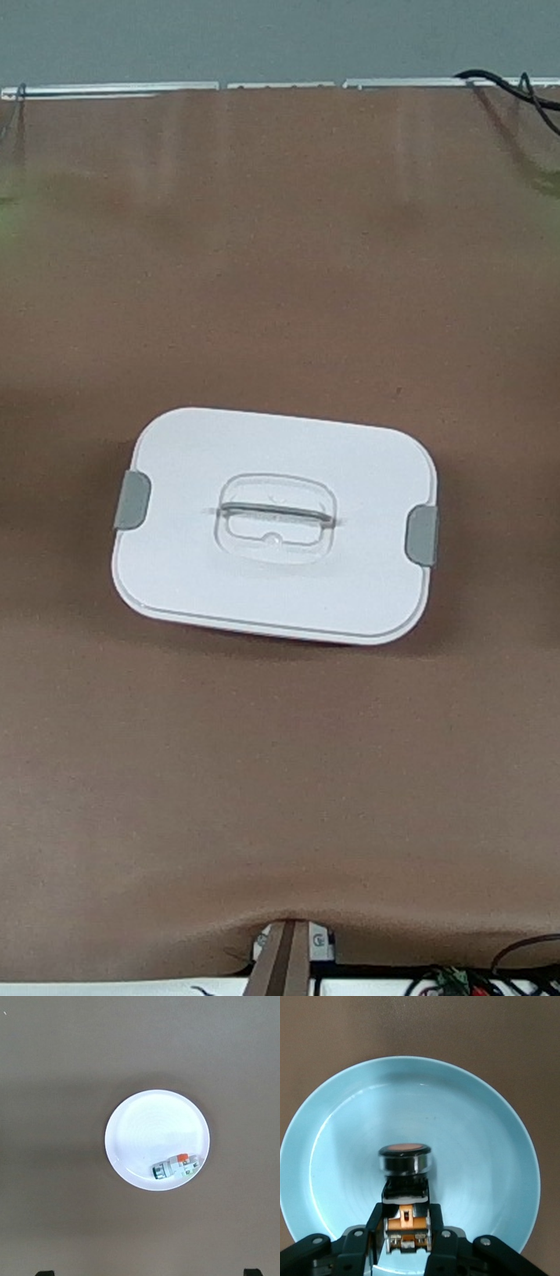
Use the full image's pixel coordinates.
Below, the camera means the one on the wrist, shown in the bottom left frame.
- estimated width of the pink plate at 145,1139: 18.7 centimeters
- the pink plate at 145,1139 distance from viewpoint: 57.4 centimeters
